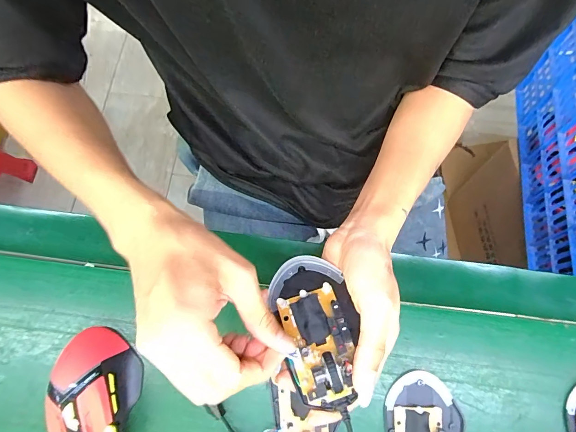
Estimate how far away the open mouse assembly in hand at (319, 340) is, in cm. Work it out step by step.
Edge pixels: (296, 256), (342, 409)
Physical size ≈ 11.6 cm
Size in pixels = √((342 − 296)² + (409 − 256)²) = 160 px
Focal length ≈ 350 px
Depth = focal length × physical size ÷ size in pixels = 350 × 11.6 ÷ 160 = 25.4 cm
